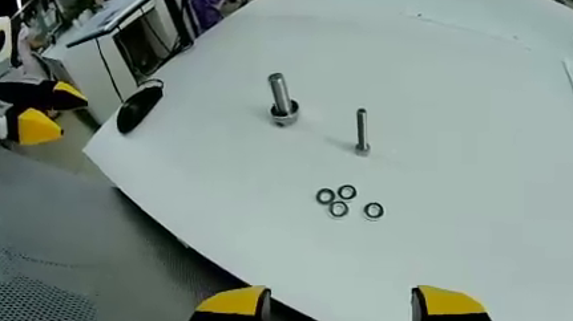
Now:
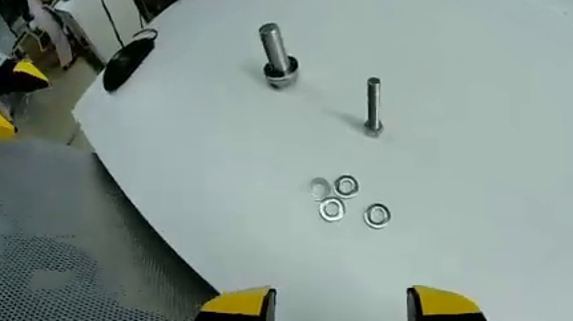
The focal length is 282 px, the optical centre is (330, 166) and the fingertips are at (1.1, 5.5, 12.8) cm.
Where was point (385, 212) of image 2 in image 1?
[379, 208]
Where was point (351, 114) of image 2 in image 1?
[344, 140]
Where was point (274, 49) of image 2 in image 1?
[280, 94]
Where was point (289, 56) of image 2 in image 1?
[291, 100]
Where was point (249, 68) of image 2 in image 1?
[255, 109]
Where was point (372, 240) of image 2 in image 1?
[372, 230]
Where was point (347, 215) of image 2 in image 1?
[350, 213]
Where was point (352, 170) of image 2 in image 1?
[350, 181]
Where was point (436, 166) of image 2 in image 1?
[416, 172]
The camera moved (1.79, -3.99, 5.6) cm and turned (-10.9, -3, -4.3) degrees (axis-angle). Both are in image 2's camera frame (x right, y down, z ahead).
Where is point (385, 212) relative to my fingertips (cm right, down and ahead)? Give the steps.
Match in image 1: (379, 208)
Lens distortion: small
Corrected for the turn = (379, 208) rotated by (10.9, 3, 4.3) degrees = (392, 158)
Parallax in y = 158 − 212 = -54 px
Pixels from centre = 158 − 166 = -8 px
Depth = (focal length × move down − pixels from centre × move ahead) ÷ parallax = (282 × (-3.99) − (-8) × 5.6) ÷ (-54) = (-1125.18 − (-44.8)) ÷ (-54) = -1080.38 ÷ (-54) = 20.0 cm
Right of the camera = (x − centre x) × depth ÷ focal length = (385 − 330) × 20.0 ÷ 282 = 3.9 cm
Down from the camera = (y − centre y) × depth ÷ focal length = (212 − 166) × 20.0 ÷ 282 = 3.3 cm
From the fingertips = (right, down, depth) − fingertips = (3.9, 3.3, 20.0) − (1.1, 5.5, 12.8) = (2.8, -2.2, 7.2) cm
Between the fingers? no
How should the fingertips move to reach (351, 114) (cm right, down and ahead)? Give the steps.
Match in image 1: (344, 140)
Lens distortion: small
Corrected for the turn = (344, 140) rotated by (10.9, 3, 4.3) degrees = (364, 86)
Parallax in y = 86 − 114 = -28 px
Pixels from centre = 86 − 166 = -80 px
Depth = (focal length × move down − pixels from centre × move ahead) ÷ parallax = (282 × (-3.99) − (-80) × 5.6) ÷ (-28) = (-1125.18 − (-448)) ÷ (-28) = -677.18 ÷ (-28) = 24.2 cm
Right of the camera = (x − centre x) × depth ÷ focal length = (351 − 330) × 24.2 ÷ 282 = 1.8 cm
Down from the camera = (y − centre y) × depth ÷ focal length = (114 − 166) × 24.2 ÷ 282 = -4.5 cm
From the fingertips = (right, down, depth) − fingertips = (1.8, -4.5, 24.2) − (1.1, 5.5, 12.8) = (0.7, -10.0, 11.4) cm
Between the fingers? no
